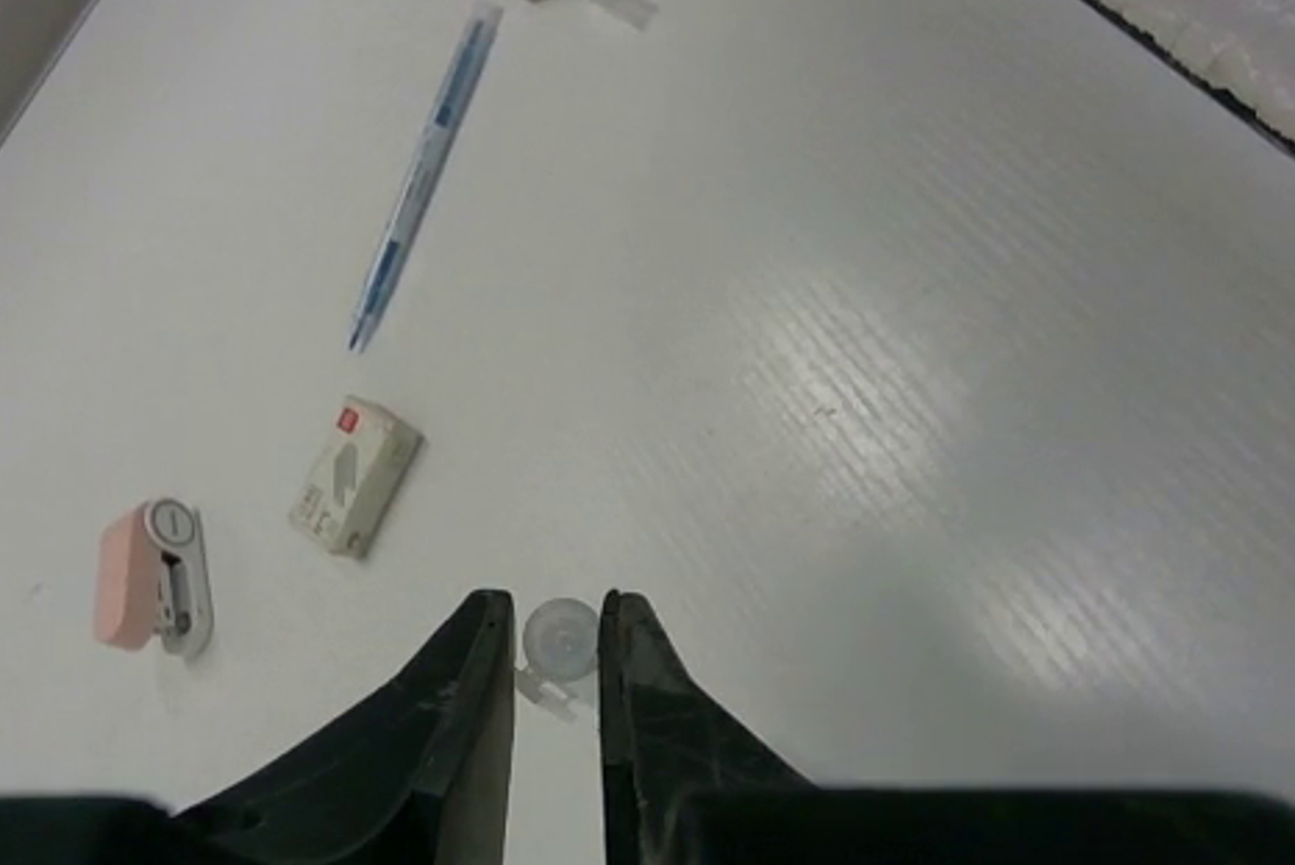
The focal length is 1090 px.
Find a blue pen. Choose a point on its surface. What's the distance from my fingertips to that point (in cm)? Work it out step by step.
Where the fingertips would meet: pixel (553, 620), depth ≈ 14.9 cm
Blue pen: pixel (468, 62), depth ≈ 42.5 cm
Ahead = object depth - fingertip depth = 42.5 - 14.9 = 27.6 cm
Right of the fingertips ≈ -4.5 cm
Down from the fingertips ≈ -18.8 cm
Distance = √(ahead² + right² + down²) = √(27.6² + (-4.5)² + (-18.8)²) = 33.7 cm
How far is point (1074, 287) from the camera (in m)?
0.288
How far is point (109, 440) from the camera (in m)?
0.521
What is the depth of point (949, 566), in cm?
29.3
